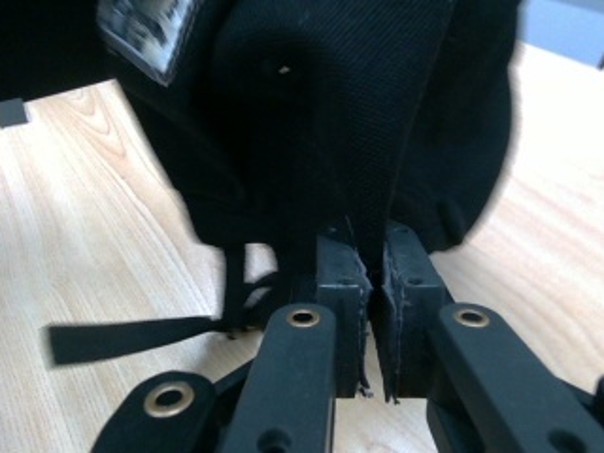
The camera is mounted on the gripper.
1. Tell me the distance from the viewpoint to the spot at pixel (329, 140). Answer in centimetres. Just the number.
8.6
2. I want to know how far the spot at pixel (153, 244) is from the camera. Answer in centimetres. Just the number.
25.7
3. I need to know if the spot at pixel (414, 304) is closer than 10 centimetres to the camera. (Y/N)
Y.
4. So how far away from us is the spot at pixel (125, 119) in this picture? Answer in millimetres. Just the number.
366
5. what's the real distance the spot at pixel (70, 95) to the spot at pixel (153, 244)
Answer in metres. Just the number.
0.233
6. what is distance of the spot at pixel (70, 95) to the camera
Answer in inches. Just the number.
15.7
